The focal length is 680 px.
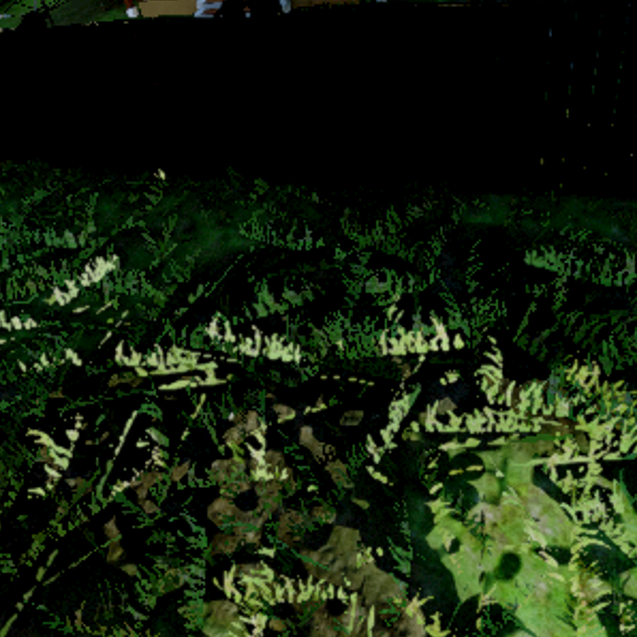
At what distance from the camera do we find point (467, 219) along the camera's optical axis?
26.7 feet

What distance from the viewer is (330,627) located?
537 centimetres

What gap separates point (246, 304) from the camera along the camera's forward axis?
306 inches

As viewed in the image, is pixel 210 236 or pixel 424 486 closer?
pixel 424 486

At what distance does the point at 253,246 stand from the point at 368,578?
13.5 ft

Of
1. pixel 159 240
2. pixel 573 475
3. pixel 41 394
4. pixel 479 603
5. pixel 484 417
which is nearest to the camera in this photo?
pixel 479 603

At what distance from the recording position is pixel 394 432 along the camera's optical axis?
6408 mm

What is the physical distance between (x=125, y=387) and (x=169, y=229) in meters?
2.55

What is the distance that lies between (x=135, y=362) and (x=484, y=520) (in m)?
3.82

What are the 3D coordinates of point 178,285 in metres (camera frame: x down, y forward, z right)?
(-0.42, 8.21, -1.74)

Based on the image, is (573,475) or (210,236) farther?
(210,236)

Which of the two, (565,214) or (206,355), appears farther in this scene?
(565,214)

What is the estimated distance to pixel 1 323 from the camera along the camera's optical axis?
323 inches

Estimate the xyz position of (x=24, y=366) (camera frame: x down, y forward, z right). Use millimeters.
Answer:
(536, 7434, -3337)

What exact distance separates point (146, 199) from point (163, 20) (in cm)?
261

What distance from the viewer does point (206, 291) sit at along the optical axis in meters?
8.04

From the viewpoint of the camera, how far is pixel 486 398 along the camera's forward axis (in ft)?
21.5

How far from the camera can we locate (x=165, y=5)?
14.0 meters

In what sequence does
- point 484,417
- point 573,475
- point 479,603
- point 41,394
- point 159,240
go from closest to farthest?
point 479,603 → point 573,475 → point 484,417 → point 41,394 → point 159,240

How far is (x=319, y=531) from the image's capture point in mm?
5873

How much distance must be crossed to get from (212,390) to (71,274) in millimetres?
3052

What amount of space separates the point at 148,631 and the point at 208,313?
11.4 feet

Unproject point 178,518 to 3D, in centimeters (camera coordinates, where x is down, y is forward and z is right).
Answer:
(167, 588, -122)
